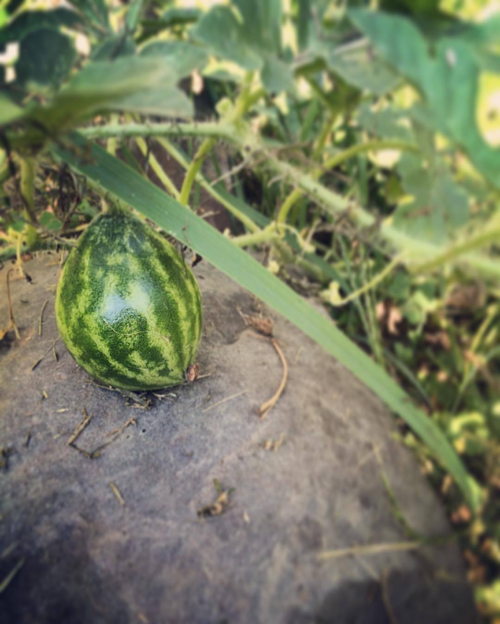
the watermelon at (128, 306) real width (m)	0.067
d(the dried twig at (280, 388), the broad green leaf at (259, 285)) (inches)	3.0
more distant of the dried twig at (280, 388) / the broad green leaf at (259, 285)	dried twig
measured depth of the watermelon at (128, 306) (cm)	28.6
